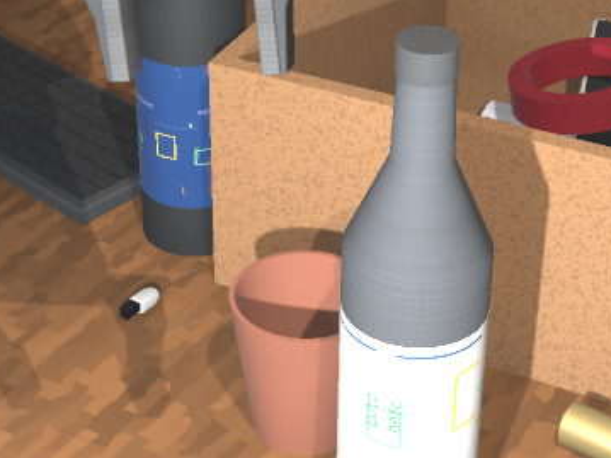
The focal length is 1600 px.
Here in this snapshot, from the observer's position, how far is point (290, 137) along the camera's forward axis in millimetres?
999

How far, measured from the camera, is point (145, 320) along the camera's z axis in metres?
1.06

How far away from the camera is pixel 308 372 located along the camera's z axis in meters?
0.90

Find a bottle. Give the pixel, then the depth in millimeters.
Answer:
[412, 327], 789 millimeters

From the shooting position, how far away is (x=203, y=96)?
1048 millimetres

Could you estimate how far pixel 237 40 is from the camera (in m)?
1.02

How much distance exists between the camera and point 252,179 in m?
1.03

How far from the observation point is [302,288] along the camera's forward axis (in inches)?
38.08
